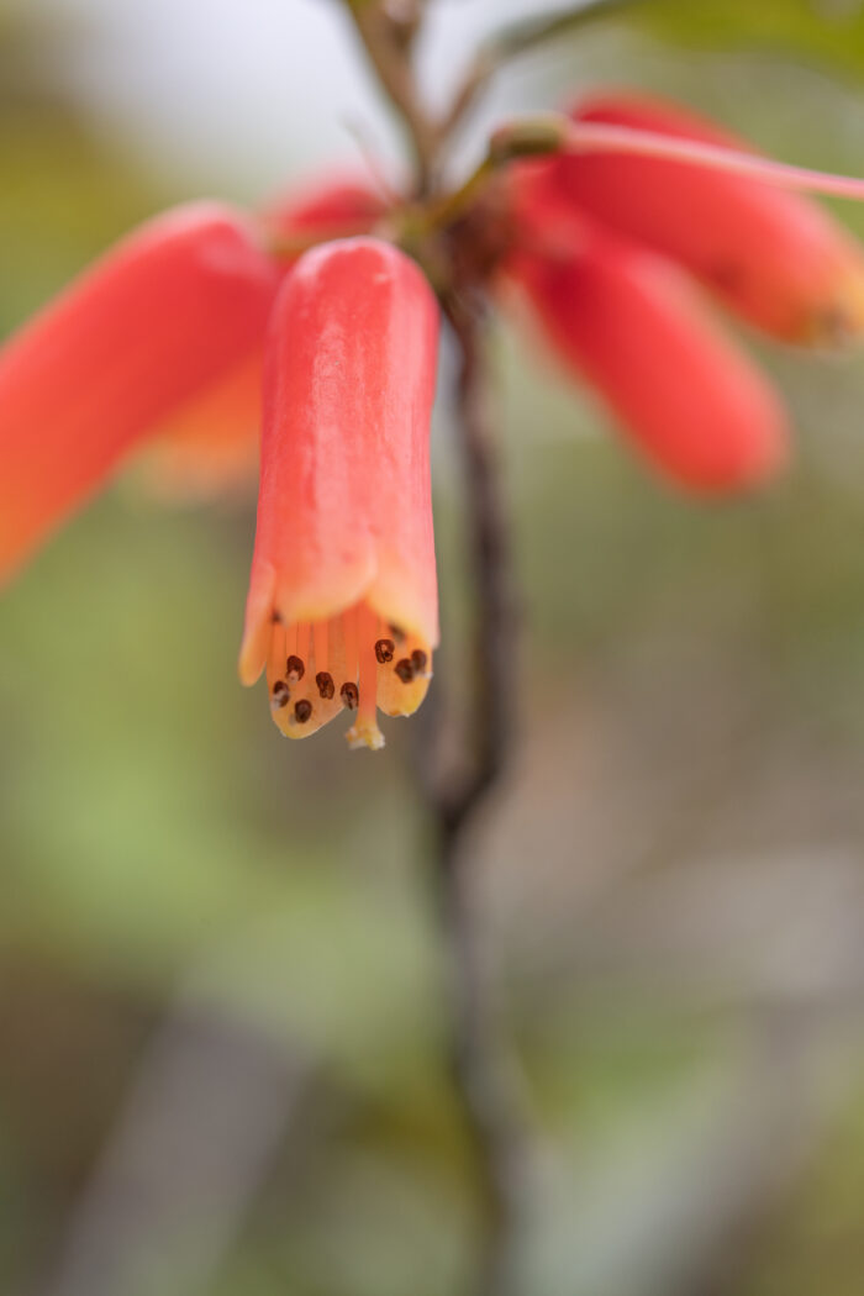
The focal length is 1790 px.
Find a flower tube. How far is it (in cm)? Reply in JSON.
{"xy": [344, 495], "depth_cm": 8.9}
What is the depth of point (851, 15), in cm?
12.0
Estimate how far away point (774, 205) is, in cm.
12.5
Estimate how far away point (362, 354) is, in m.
0.10
